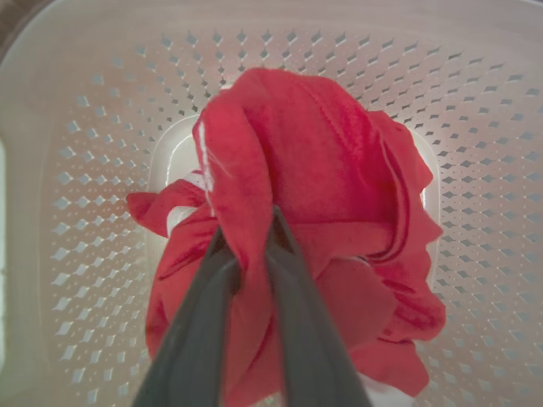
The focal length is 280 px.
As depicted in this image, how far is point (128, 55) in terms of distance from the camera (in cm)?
13.1

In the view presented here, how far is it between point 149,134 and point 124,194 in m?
0.046

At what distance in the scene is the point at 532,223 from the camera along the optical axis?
0.601ft

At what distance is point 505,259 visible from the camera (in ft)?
0.655

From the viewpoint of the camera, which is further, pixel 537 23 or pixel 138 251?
pixel 138 251

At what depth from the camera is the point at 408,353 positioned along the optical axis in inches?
7.42

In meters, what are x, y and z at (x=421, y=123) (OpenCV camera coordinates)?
(0.112, -0.060, 0.210)

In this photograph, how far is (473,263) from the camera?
0.221 meters

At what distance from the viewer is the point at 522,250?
189 mm

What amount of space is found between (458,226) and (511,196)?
0.048m

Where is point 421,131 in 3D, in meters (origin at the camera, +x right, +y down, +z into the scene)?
(0.117, -0.056, 0.221)

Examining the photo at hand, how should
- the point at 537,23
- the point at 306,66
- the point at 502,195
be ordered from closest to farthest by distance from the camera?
the point at 537,23
the point at 306,66
the point at 502,195

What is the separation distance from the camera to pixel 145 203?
21.2 centimetres

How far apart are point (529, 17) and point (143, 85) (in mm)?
188

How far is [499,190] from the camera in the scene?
0.668 feet

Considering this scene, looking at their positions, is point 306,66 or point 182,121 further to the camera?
point 182,121

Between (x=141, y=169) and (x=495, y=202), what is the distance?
26.3 centimetres
